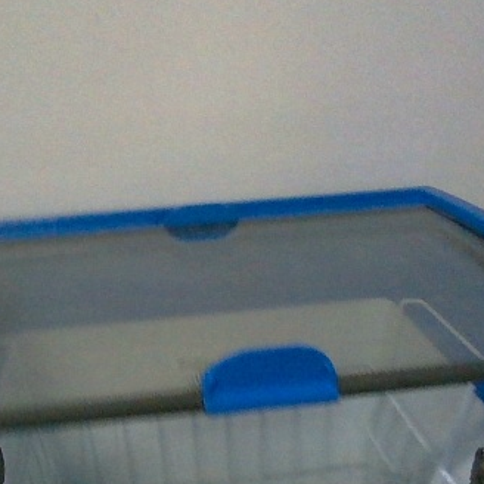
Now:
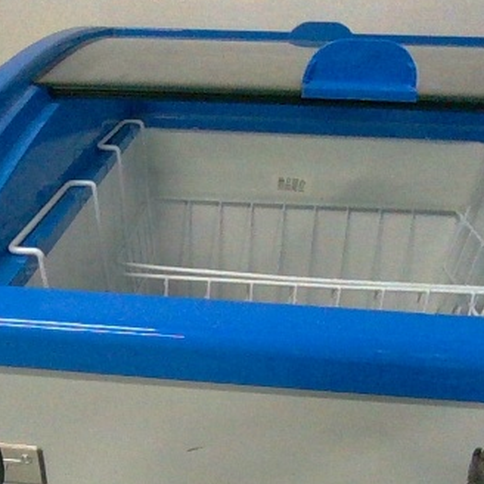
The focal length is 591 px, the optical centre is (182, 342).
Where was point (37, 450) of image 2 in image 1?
out of view
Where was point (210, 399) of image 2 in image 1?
out of view
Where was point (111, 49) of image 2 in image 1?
out of view
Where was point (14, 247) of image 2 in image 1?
out of view
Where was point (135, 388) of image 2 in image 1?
out of view
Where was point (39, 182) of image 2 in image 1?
out of view
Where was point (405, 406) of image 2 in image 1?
out of view
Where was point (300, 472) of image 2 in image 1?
out of view
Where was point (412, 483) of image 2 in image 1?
out of view
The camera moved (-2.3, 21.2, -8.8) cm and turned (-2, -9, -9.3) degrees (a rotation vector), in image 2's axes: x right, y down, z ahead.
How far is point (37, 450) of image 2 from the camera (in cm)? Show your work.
Same point in image 1: out of view, so can't triangulate
Estimated depth ≈ 26.0 cm
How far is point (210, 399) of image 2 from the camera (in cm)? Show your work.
Same point in image 1: out of view, so can't triangulate
Estimated depth ≈ 23.8 cm
